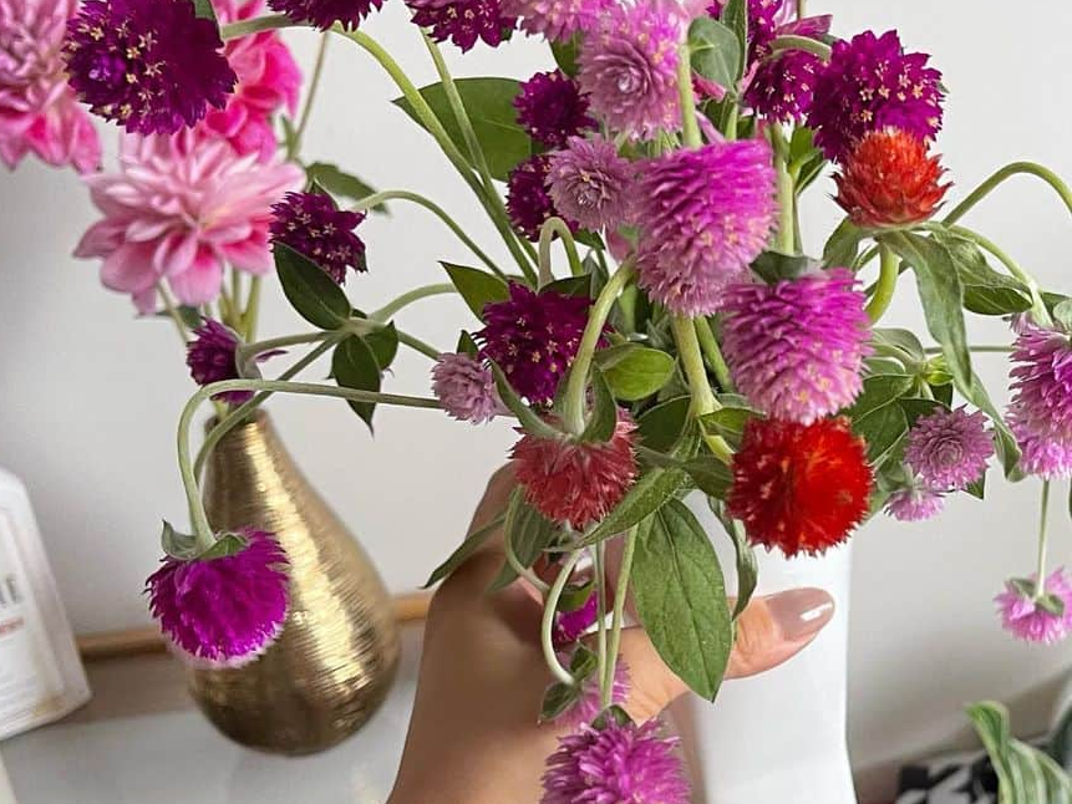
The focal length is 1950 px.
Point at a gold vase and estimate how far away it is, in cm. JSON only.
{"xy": [320, 610], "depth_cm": 89.7}
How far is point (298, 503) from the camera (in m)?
0.892
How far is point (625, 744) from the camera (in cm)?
63.7
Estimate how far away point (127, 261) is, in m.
0.852
